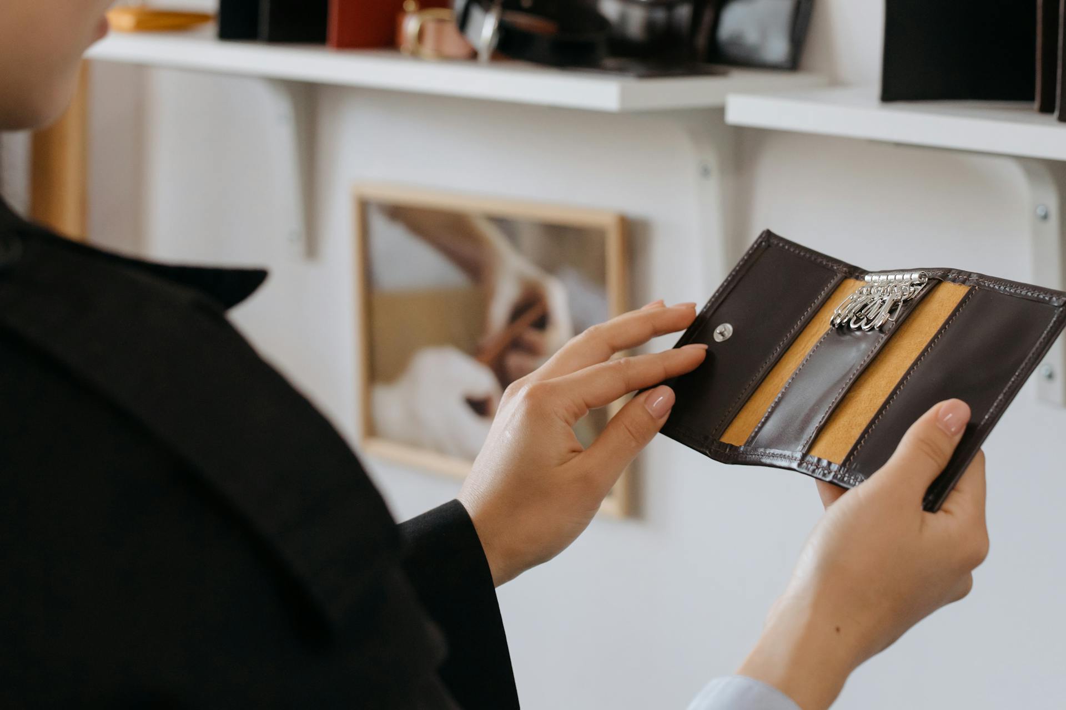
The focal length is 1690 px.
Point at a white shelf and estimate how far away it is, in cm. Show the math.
Position in the image: (440, 75)
Edges: (88, 53), (818, 85)
Size in the image = √((818 - 88)² + (85 - 53)²) = 731 px
Actual size ≈ 72.7 cm
Distance from the camera = focal length × actual size / size in the image = 1690 × 72.7 / 731 = 168.1 cm
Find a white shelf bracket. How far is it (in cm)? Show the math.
Position in the image: (710, 187)
Edges: (702, 111), (717, 288)
Size in the image = √((717 - 702)² + (288 - 111)²) = 178 px
Actual size ≈ 18.4 cm
Distance from the camera = focal length × actual size / size in the image = 1690 × 18.4 / 178 = 174.7 cm
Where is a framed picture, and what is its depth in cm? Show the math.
Position in the image: (473, 313)
Edges: (368, 450), (553, 208)
Size in the image = √((553 - 368)² + (450 - 208)²) = 305 px
Actual size ≈ 36.6 cm
Distance from the camera = focal length × actual size / size in the image = 1690 × 36.6 / 305 = 202.8 cm
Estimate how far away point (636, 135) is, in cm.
182.6
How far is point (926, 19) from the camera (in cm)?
146.2
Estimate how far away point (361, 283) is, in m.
2.108
